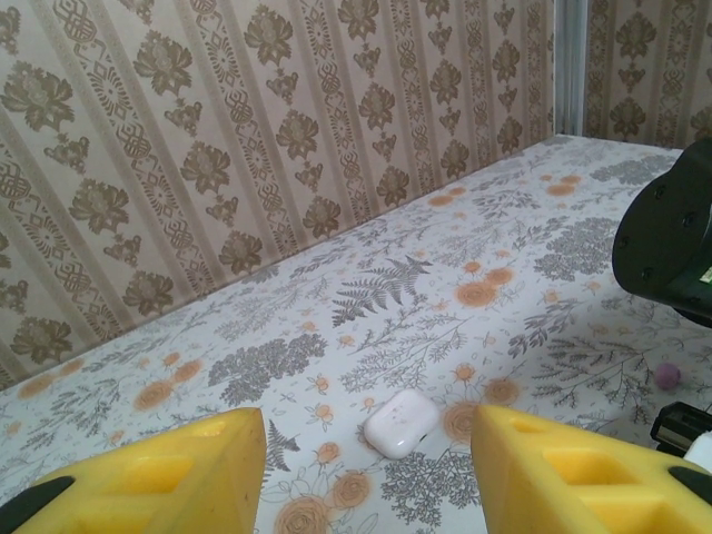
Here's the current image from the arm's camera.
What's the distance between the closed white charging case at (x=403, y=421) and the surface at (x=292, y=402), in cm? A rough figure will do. 12 centimeters.
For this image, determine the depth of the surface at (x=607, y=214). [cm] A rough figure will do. 57 centimeters.
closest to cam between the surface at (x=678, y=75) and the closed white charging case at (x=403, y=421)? The closed white charging case at (x=403, y=421).
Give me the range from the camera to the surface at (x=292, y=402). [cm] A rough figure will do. 41 centimeters.
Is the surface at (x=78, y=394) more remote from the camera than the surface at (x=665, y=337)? Yes.
